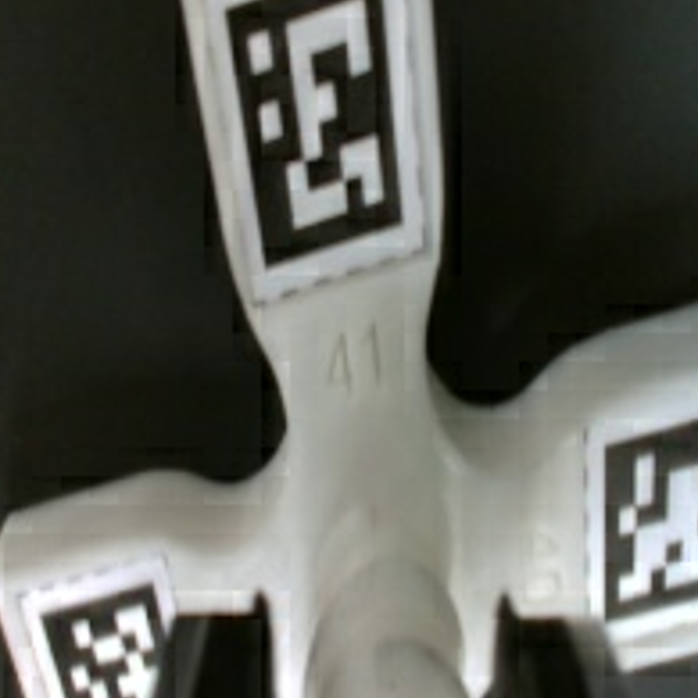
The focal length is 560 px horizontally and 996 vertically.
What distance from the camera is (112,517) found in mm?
98

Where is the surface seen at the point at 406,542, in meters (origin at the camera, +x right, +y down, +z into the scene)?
(0.009, 0.017, 0.088)

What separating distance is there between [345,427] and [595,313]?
0.04 m

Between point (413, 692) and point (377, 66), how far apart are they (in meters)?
0.04

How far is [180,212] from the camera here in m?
0.09

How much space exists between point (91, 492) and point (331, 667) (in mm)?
53

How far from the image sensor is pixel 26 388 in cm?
9.7

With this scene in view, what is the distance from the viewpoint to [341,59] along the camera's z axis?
75 mm

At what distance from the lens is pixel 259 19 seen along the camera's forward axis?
7.4cm

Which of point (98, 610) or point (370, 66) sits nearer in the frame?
point (370, 66)

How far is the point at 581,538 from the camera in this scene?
0.09m

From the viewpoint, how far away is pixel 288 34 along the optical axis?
0.245ft

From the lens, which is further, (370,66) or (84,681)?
(84,681)

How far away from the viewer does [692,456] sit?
87 mm

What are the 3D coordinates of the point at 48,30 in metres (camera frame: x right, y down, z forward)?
(-0.044, -0.026, 0.083)

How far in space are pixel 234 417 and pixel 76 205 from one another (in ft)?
0.10

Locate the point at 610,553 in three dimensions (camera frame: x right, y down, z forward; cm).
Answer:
(4.2, 1.8, 9.1)

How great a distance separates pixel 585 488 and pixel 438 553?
2.3 centimetres

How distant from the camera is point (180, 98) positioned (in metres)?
0.09

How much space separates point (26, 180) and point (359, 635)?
64mm

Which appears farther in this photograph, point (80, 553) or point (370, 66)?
point (80, 553)
